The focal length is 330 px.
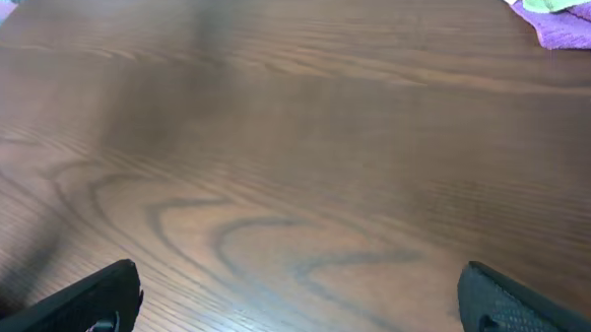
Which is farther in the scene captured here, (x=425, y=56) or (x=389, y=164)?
(x=425, y=56)

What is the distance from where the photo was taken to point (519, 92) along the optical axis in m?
0.318

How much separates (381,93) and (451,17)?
129 millimetres

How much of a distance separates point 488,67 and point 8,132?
0.709m

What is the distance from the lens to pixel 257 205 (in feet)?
1.133

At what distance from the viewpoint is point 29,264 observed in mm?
400

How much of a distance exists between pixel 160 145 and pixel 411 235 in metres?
0.320

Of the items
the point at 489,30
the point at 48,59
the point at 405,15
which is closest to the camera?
the point at 489,30

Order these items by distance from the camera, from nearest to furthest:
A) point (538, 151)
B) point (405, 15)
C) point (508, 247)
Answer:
1. point (508, 247)
2. point (538, 151)
3. point (405, 15)

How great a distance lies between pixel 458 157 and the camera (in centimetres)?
30.7

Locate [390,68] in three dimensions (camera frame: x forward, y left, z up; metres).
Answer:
(0.376, -0.109, 0.111)

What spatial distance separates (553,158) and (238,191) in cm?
29.8

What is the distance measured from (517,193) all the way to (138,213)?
390 millimetres

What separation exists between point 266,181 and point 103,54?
0.422 m

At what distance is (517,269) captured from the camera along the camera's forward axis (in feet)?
0.834

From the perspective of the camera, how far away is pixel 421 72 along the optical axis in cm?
36.0

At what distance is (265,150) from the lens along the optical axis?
14.73 inches

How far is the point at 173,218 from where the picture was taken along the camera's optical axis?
0.369 meters

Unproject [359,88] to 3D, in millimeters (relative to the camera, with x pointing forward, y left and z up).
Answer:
(375, -73, 88)

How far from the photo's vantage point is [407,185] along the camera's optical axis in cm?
30.9

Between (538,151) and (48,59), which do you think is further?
(48,59)

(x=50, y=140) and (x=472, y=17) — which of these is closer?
(x=472, y=17)

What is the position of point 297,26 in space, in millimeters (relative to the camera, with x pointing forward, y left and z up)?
(452, -2, 191)
